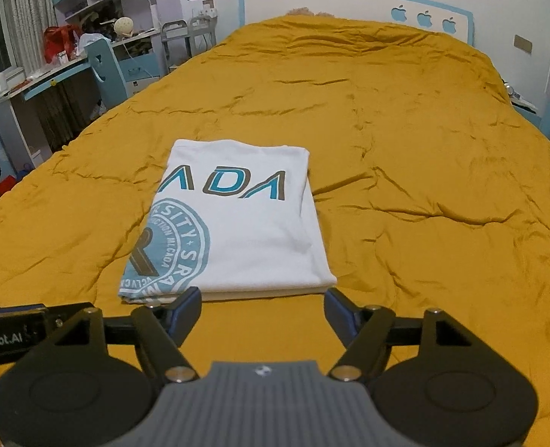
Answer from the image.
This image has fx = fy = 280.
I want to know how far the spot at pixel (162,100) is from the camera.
829mm.
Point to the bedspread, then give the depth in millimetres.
(437,197), 426mm
